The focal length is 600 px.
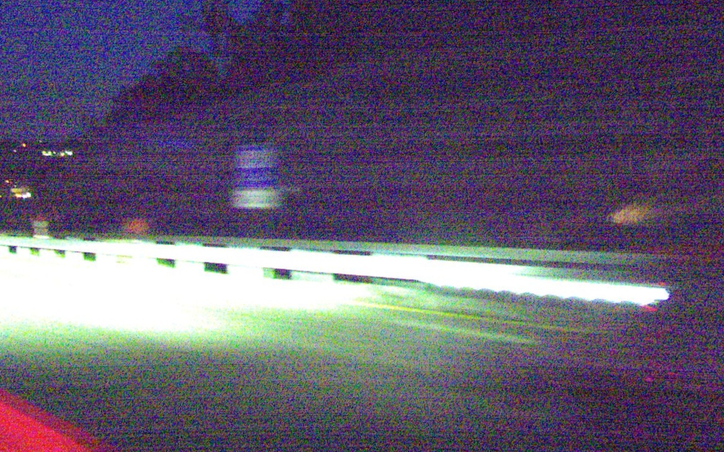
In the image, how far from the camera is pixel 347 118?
66926 millimetres

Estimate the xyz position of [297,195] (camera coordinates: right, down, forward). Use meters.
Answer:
(-7.45, -3.42, 69.29)

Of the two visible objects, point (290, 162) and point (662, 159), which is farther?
point (290, 162)

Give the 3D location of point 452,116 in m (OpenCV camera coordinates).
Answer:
(8.67, -10.29, 58.55)

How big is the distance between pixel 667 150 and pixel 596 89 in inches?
279

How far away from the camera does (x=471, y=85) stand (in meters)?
67.9

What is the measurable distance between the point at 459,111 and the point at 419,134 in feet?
16.4

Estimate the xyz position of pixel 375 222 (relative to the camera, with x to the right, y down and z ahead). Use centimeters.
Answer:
(132, -34, 6167)

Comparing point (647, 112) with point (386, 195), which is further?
point (386, 195)

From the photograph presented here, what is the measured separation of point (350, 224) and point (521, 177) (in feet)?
62.1

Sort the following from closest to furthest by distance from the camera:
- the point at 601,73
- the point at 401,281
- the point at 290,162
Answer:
1. the point at 401,281
2. the point at 601,73
3. the point at 290,162

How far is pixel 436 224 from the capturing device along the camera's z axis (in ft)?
187

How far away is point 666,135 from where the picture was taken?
46.7m

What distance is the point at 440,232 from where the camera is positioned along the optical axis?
55224 millimetres

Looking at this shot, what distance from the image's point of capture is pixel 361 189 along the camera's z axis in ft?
208

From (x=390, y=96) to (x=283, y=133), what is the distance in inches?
585

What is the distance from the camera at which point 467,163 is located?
5608 cm

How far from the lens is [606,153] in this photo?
48817 millimetres

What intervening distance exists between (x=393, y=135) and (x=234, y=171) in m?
25.5

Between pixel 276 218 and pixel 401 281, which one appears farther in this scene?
pixel 276 218

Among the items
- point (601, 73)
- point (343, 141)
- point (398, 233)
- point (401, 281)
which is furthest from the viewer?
point (343, 141)

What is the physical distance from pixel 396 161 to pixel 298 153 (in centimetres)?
1441

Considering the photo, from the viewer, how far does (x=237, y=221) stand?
75.8m
